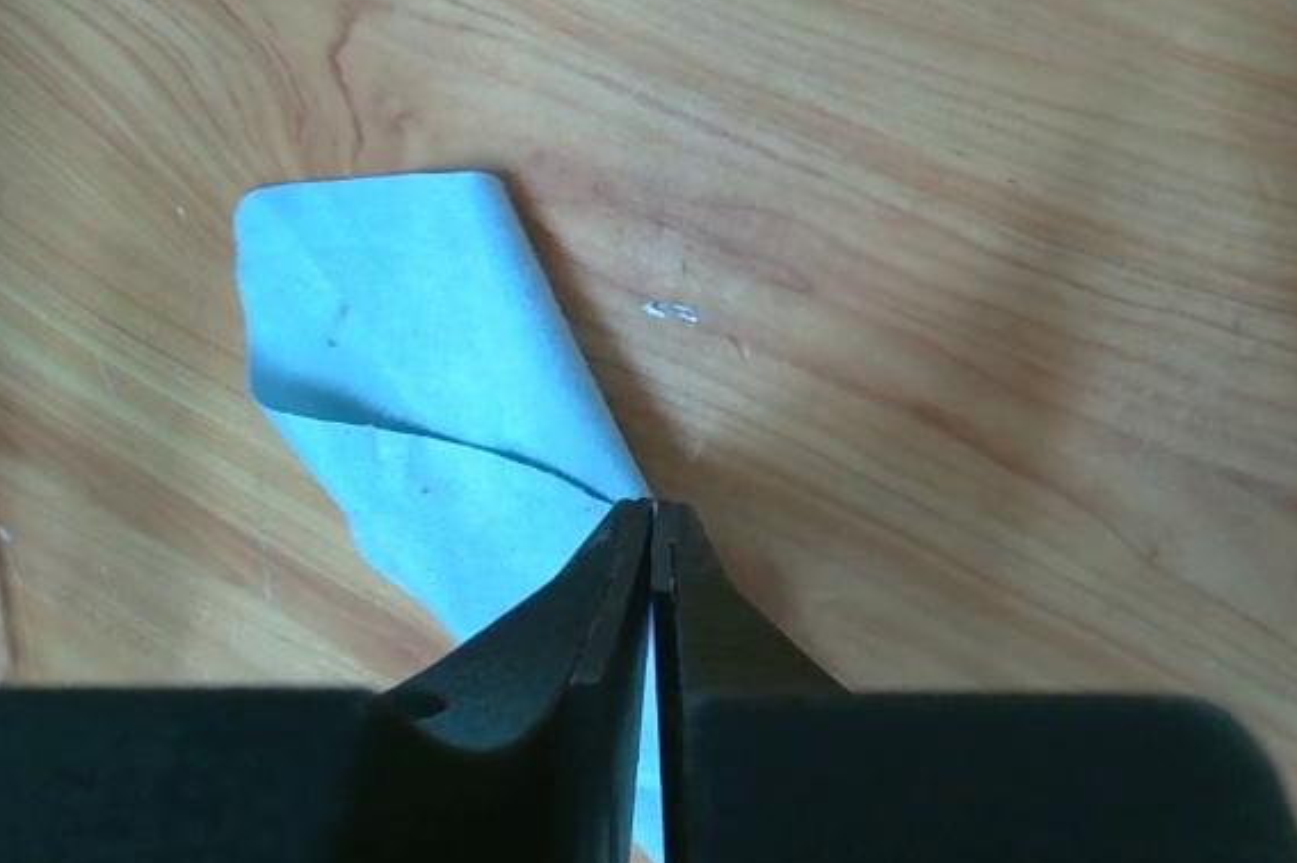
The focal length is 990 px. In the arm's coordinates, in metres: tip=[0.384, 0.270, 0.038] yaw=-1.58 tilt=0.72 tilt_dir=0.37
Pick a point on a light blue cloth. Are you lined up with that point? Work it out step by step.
Light blue cloth: pixel (421, 384)
Going straight down, the gripper lands at: (683, 498)
Error right in the image ≈ -0.045 m
Error up in the image ≈ 0.018 m
Image right, in the arm's axes = (cos(yaw), sin(yaw)) = (cos(-1.58), sin(-1.58)) = (-0.009, -1.000)
Image up, in the arm's axes = (-sin(yaw), cos(yaw)) = (1.000, -0.009)
Move = error right · image right + error up · image up = -0.045 · (-0.009, -1.000) + 0.018 · (1.000, -0.009) = (0.018, 0.045) m
New position = tip + move = (0.384, 0.270) + (0.018, 0.045) = (0.402, 0.315) m
Length of the move = √(0.018² + 0.045²) = 0.048 m
Lined up (within 0.02 m)? 0.048 ≥ 0.02, so no
